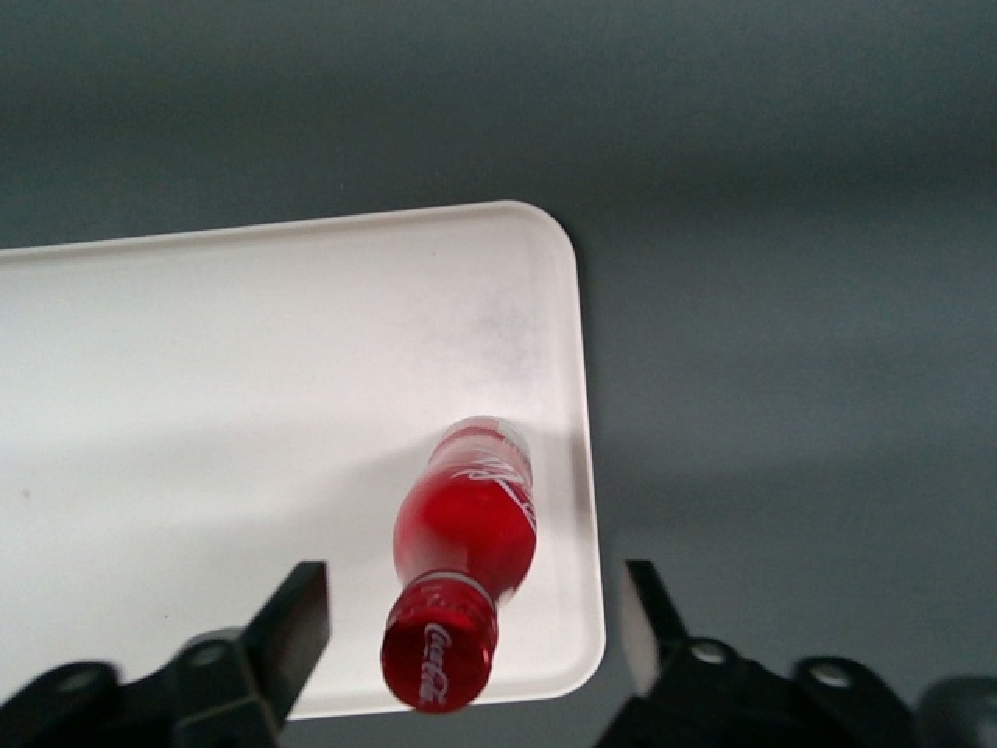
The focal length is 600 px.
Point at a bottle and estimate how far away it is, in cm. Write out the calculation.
Location: (465, 525)
Opposite edges: (392, 542), (518, 584)
Size in pixels = sqrt((518 - 392)^2 + (584 - 542)^2) = 133 px
Real size: about 4.4 cm
Distance from the camera = focal length * real size / size in pixels = 600 * 4.4 / 133 = 19.8 cm
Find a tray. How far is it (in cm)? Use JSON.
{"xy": [226, 401], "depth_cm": 31.5}
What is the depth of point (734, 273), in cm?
31.4
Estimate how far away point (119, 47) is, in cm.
29.8
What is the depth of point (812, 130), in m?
0.307
